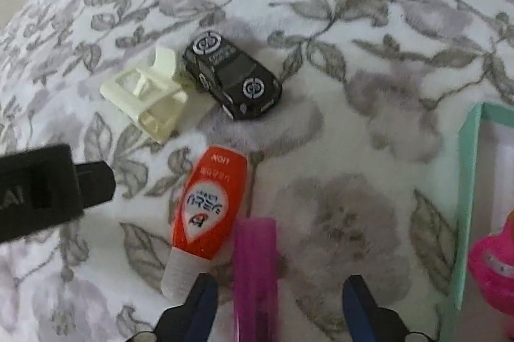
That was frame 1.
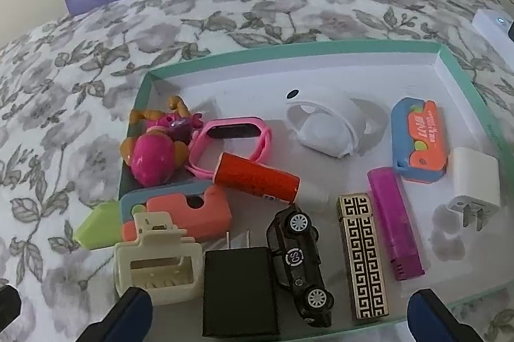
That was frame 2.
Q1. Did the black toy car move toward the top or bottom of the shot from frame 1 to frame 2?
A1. Bottom

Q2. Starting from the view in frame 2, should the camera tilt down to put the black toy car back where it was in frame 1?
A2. Yes

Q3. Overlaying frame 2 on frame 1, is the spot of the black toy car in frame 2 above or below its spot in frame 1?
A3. Below

